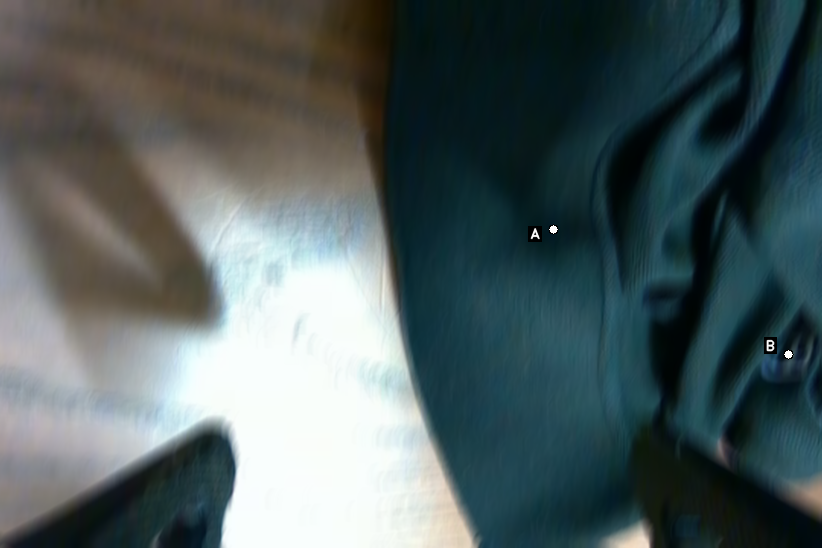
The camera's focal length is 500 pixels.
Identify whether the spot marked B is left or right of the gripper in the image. right
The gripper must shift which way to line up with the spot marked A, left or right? right
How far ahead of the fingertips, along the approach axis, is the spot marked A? 1.7 inches
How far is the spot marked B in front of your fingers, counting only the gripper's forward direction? 1.6 inches
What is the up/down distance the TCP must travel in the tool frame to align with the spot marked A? 1.2 inches up
